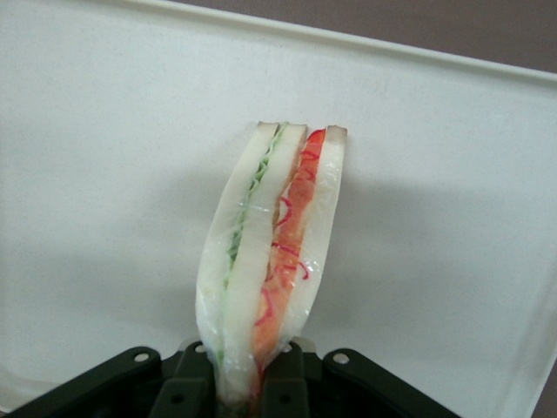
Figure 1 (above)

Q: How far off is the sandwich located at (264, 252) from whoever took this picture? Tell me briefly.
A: Looks like 4.7 in.
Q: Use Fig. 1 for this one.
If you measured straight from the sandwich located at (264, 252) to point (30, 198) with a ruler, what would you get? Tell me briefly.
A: Estimated: 6.5 in.
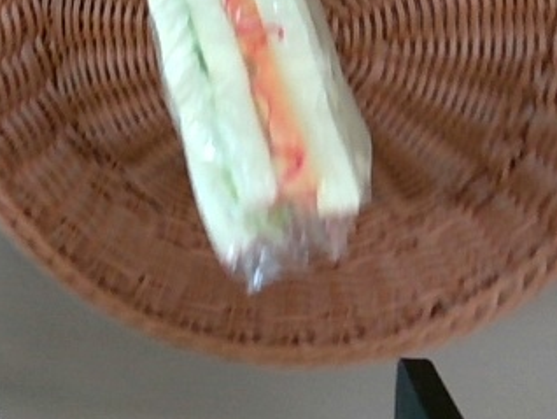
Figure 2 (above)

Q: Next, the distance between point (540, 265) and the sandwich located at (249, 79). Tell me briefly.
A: Somewhere around 6.2 in.
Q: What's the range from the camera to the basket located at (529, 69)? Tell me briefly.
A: The depth is 11.5 in.
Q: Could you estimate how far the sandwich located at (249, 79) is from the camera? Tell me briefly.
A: Roughly 8.2 in from the viewpoint.
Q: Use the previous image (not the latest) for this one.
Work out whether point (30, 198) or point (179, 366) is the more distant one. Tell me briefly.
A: It would be point (30, 198).
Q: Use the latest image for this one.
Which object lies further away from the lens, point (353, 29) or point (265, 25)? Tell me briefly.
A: I'd go with point (353, 29).
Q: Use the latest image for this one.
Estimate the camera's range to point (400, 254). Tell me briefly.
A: Depth: 12.9 in.
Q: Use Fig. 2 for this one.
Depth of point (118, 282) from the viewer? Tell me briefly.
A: About 12.4 in.
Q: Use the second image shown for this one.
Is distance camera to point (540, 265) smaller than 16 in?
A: Yes
